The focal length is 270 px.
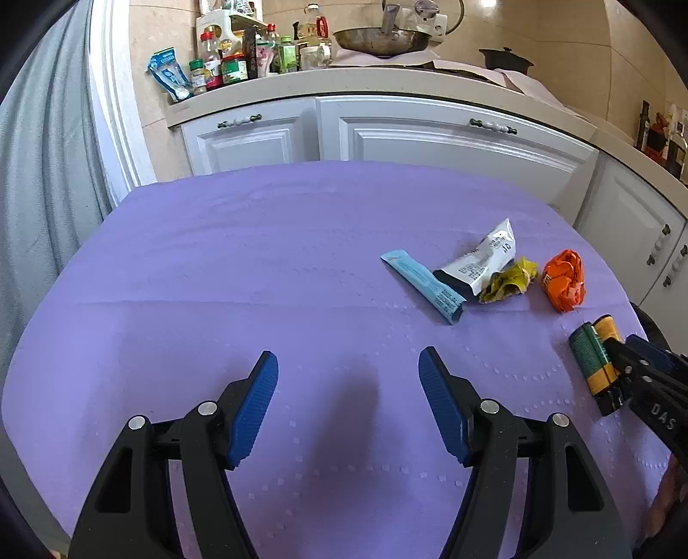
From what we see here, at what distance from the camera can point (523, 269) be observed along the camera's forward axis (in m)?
0.181

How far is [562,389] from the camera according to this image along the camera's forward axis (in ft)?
0.399

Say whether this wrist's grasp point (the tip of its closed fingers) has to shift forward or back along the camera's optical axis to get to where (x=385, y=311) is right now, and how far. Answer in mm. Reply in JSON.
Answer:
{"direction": "forward", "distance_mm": 47}

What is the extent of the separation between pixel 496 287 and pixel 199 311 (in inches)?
8.83

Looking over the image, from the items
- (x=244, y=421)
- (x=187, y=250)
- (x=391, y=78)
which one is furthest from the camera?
(x=391, y=78)

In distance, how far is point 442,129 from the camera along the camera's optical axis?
1.572 feet

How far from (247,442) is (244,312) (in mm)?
122

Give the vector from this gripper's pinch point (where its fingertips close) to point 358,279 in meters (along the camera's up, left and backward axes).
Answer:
(0.041, -0.009, -0.070)

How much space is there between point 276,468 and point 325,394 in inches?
2.00

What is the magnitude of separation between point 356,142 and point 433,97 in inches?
8.26

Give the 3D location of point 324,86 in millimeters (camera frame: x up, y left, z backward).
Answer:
(446, 52, -454)

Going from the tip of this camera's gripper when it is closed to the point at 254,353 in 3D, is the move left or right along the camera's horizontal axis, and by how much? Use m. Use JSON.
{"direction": "left", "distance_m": 0.059}

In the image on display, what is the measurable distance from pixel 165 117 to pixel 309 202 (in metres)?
0.603

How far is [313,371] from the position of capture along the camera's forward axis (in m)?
0.148

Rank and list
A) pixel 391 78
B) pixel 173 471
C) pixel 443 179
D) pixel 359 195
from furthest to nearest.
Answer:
pixel 391 78 > pixel 443 179 > pixel 359 195 > pixel 173 471

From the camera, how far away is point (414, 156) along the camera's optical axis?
0.531m

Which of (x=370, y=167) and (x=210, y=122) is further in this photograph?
(x=210, y=122)

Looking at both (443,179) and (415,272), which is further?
(443,179)

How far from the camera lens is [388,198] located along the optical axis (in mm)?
298

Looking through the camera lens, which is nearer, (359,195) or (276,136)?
(359,195)

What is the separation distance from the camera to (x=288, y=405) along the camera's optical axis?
5.22 inches

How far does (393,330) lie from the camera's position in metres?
0.167

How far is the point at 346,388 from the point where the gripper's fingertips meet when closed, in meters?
0.023

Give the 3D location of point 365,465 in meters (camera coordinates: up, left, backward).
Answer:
(-0.087, -0.009, -0.109)

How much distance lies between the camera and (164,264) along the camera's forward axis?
22.7 centimetres

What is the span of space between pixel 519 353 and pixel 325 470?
140 mm

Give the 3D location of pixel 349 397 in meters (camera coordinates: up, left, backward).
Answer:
(-0.060, -0.001, -0.136)
